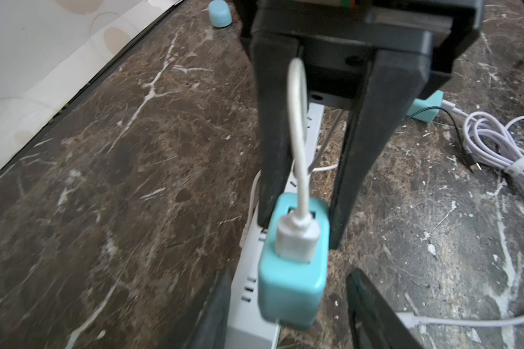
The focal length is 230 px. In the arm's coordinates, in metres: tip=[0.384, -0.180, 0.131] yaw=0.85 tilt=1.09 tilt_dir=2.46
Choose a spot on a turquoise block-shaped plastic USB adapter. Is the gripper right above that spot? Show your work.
Turquoise block-shaped plastic USB adapter: at (293, 282)
Where the gripper would land: (287, 278)
Gap right in the picture ≈ 0.003 m
Gap up in the picture ≈ -0.004 m
Picture right, in the arm's axes = (cos(yaw), sin(yaw)) = (cos(0.85), sin(0.85)) = (0.660, 0.751)
Picture up, in the arm's axes = (-sin(yaw), cos(yaw)) = (-0.751, 0.660)
Move = gap right × picture right + gap up × picture up = 0.003 × (0.660, 0.751) + (-0.004) × (-0.751, 0.660) = (0.005, 0.000) m
New position = tip + move = (0.384, -0.180) + (0.005, 0.000) = (0.389, -0.180) m
Length of the move = √(0.005² + 0.000²) = 0.005 m
Lined up (within 0.02 m)? 0.005 < 0.02, so yes
